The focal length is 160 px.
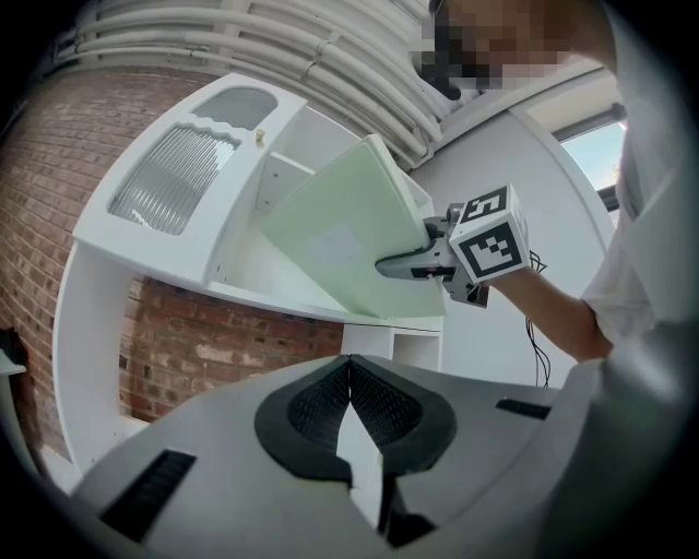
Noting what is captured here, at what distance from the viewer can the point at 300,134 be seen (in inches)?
20.15

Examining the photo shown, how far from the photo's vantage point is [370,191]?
176 millimetres

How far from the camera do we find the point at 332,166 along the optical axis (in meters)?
0.17

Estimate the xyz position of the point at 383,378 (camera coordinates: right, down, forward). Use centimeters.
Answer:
(1.6, 4.8, 7.0)

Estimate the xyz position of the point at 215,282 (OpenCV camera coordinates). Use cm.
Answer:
(-21.3, 0.8, 22.0)

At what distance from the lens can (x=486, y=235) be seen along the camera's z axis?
0.12 m

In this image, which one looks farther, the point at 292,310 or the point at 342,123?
the point at 342,123

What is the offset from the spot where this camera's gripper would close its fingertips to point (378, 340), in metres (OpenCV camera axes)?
(0.071, 0.120, 0.324)

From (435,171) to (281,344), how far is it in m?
1.66

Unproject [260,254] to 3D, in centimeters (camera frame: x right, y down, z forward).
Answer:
(-28.8, -7.2, 49.2)

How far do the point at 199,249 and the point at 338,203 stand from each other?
8.63 inches

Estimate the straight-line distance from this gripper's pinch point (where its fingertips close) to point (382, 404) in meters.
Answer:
0.04

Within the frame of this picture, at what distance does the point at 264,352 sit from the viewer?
1.646 feet

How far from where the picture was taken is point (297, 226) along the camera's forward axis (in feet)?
0.82

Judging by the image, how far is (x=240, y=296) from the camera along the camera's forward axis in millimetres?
240

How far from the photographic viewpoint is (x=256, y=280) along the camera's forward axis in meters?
0.47

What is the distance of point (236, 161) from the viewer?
246 mm

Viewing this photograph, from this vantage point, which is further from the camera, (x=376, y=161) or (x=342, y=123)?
(x=342, y=123)

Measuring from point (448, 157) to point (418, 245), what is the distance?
5.001ft

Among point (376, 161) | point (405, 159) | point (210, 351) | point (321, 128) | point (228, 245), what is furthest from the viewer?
point (405, 159)

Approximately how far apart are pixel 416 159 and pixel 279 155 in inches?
50.62

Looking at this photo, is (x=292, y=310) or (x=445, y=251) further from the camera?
(x=292, y=310)

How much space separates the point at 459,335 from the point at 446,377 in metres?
0.92

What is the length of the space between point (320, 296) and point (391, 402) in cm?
53.8

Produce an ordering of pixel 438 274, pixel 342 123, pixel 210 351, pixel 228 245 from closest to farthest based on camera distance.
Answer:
pixel 438 274, pixel 228 245, pixel 210 351, pixel 342 123

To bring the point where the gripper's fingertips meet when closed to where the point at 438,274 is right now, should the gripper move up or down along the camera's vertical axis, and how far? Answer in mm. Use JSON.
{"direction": "up", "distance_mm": 57}

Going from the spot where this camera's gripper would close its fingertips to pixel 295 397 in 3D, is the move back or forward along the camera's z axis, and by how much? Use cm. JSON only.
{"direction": "back", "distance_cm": 5.5}
